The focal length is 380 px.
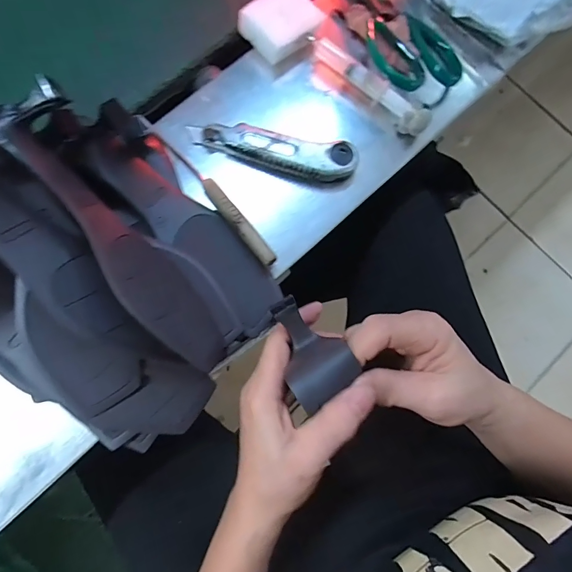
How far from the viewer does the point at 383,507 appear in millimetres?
312

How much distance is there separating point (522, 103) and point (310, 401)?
5.344 ft

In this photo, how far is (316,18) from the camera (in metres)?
0.385

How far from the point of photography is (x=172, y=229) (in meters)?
0.341

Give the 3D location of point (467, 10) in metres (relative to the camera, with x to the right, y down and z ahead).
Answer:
(0.193, -0.293, 0.406)

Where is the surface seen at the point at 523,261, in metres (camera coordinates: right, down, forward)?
(0.780, -0.082, 1.256)

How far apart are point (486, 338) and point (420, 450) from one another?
18.3cm

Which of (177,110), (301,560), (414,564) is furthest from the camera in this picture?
(177,110)

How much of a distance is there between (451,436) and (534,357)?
1.111 meters

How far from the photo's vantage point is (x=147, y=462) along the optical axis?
1.406 feet

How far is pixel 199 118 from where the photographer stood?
391mm

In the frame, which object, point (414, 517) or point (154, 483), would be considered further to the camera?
point (154, 483)

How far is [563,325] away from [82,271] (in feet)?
4.544

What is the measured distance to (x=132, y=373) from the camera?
29.8cm

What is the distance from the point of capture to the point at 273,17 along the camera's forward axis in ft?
1.255

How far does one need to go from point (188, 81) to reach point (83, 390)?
32.8cm

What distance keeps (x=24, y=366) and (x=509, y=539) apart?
34.0cm

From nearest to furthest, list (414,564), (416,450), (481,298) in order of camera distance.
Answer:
(414,564), (416,450), (481,298)

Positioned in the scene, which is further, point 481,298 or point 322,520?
point 481,298

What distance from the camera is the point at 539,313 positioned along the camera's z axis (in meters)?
1.231

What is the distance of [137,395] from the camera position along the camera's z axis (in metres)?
0.303

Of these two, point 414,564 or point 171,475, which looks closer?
point 414,564

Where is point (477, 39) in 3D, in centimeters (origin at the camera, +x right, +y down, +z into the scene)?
(20.9, -27.0, 41.7)
